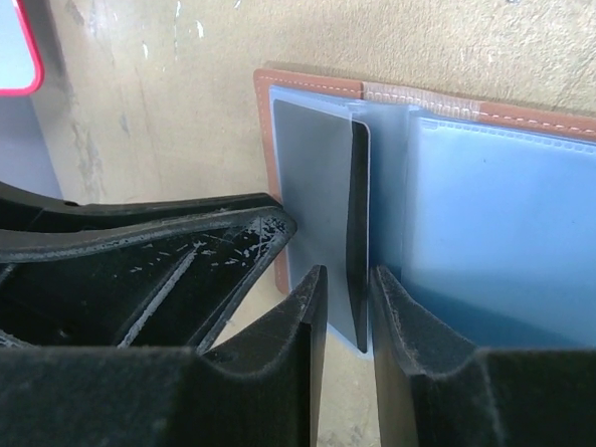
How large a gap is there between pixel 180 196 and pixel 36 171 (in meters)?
0.47

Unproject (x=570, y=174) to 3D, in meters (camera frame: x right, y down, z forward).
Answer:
(0.059, -0.011, 0.089)

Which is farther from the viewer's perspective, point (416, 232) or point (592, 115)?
point (416, 232)

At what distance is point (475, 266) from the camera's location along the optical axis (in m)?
0.11

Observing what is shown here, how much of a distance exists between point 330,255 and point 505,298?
69 millimetres

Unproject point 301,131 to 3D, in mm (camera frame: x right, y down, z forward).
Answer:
(1, -33, 158)

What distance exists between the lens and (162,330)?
0.524ft

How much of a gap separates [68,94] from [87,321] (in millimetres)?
354

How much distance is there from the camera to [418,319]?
93mm

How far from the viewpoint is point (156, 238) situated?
0.500 ft

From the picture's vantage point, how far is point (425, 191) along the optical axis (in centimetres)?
12.0

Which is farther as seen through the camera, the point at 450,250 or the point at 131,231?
the point at 131,231

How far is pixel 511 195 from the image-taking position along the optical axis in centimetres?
10.1

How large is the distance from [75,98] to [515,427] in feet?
1.52

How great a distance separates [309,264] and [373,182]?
0.05 meters

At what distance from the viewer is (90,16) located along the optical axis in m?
0.32

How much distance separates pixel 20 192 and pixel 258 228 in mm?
95

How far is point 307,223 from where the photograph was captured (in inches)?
6.73

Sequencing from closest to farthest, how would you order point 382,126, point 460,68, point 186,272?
point 460,68
point 382,126
point 186,272

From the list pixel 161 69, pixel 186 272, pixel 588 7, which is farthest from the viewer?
pixel 161 69

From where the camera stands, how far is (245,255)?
162mm

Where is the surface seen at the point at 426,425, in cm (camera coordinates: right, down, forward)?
(1.6, 2.6, 5.4)
